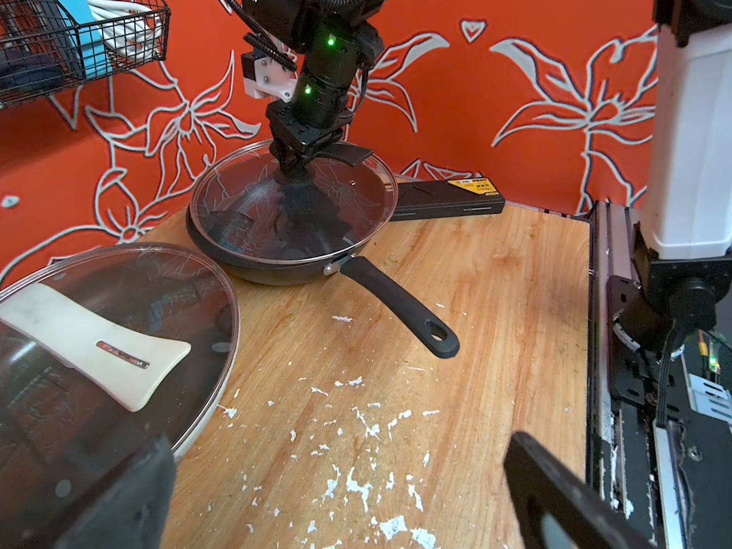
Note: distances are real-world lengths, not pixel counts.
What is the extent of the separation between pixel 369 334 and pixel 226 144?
0.559m

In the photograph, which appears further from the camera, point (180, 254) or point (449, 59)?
point (449, 59)

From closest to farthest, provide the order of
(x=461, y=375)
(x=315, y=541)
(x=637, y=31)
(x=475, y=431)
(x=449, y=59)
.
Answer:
(x=315, y=541)
(x=475, y=431)
(x=461, y=375)
(x=637, y=31)
(x=449, y=59)

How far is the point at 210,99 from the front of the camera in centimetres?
66.7

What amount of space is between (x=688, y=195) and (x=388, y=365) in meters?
0.324

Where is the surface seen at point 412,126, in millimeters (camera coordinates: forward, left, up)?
(752, -102, 311)

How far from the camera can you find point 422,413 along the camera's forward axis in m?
0.384

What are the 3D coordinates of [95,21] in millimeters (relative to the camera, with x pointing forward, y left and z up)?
(313, 279, 244)

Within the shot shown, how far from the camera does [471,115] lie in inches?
27.18

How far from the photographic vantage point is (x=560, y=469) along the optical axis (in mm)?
80

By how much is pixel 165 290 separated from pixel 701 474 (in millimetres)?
595

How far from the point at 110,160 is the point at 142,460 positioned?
619 mm

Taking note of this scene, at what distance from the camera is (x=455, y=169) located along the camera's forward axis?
2.539 ft

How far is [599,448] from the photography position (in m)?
0.370

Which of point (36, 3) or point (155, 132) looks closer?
point (36, 3)

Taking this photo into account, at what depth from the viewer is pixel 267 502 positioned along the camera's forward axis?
0.319 m

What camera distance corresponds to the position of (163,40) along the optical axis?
1.311ft

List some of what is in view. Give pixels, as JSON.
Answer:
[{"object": "cream pan", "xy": [205, 411]}]
